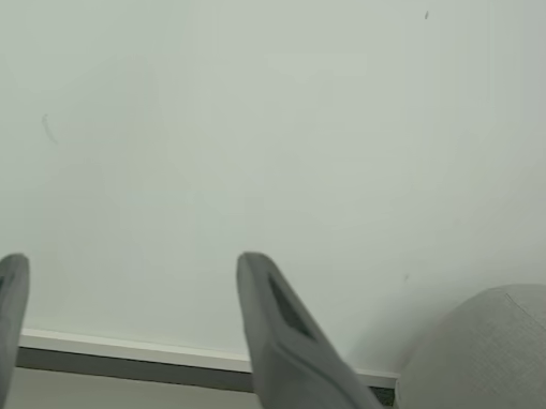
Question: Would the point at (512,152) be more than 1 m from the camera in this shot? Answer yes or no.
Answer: No.

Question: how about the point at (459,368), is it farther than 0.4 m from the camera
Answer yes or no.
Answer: Yes.

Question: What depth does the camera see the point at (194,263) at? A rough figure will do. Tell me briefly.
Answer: Looks like 0.71 m.

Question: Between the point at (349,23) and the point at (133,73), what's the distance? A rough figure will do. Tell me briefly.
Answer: Somewhere around 0.25 m.

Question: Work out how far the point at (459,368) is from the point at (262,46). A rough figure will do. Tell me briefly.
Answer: Around 0.46 m, point to point.

